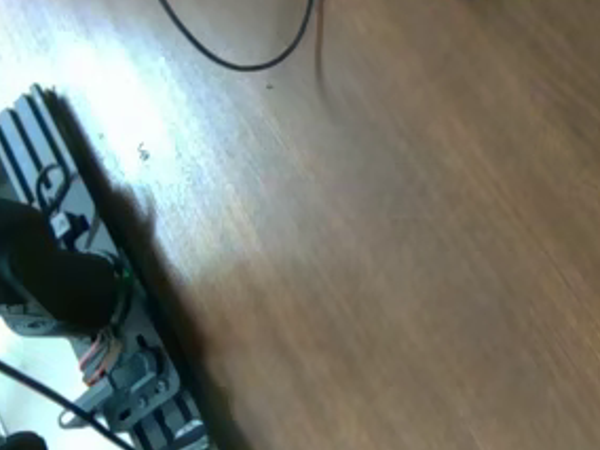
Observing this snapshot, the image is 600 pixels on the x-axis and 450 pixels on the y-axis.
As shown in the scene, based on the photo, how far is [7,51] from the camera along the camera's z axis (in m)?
0.66

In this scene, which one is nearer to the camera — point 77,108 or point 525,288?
point 525,288

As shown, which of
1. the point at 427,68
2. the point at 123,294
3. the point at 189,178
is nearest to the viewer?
the point at 427,68

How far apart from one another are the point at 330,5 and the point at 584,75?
0.655 feet

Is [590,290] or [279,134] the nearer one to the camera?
[590,290]

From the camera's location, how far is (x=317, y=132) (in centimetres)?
51.3

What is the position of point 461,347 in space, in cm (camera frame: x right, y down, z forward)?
(10.7, 8.1, 44.3)

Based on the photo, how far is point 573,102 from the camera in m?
0.44

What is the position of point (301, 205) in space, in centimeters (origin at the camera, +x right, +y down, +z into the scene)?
(0.2, -1.4, 51.0)

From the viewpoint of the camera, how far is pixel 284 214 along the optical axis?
51.5cm

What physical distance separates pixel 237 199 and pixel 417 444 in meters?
0.22

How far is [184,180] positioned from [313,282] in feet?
0.46

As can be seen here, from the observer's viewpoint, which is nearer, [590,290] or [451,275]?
[590,290]

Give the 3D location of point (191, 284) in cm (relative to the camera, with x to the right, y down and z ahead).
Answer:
(-8.1, 4.5, 53.9)

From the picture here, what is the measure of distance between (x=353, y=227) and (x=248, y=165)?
0.10 meters

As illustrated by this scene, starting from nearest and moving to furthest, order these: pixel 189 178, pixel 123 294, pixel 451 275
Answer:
pixel 451 275 < pixel 123 294 < pixel 189 178

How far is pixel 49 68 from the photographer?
0.64 meters

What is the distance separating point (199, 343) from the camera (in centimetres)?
52.8

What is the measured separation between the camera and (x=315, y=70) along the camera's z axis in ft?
1.71

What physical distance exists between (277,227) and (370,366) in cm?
12.5

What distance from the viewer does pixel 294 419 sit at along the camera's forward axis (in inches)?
19.11

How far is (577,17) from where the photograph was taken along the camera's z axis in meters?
0.44

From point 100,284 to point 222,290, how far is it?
0.281ft
